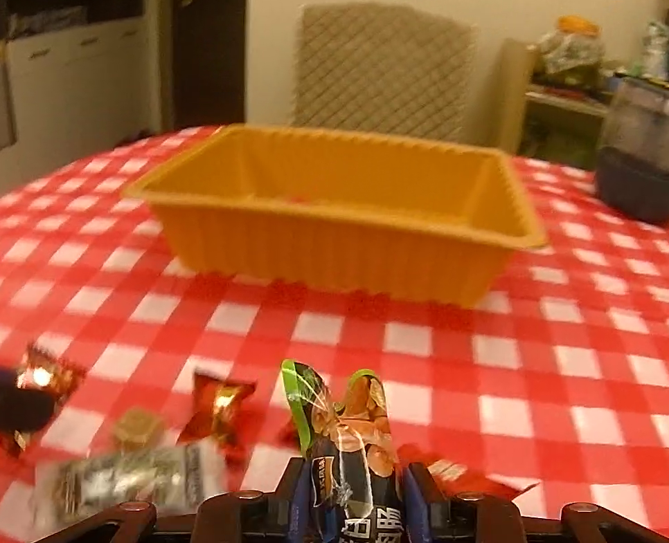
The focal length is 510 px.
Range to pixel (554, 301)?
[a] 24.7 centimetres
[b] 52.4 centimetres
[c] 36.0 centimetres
[c]
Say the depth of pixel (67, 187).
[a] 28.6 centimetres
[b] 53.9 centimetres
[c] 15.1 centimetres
[b]
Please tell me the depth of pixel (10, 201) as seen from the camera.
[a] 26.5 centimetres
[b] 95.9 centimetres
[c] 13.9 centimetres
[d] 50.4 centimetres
[d]
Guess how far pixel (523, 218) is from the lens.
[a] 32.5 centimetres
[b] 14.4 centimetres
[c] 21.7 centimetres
[a]
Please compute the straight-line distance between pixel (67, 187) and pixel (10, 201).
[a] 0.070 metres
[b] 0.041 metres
[a]
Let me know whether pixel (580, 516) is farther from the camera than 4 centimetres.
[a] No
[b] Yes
[b]
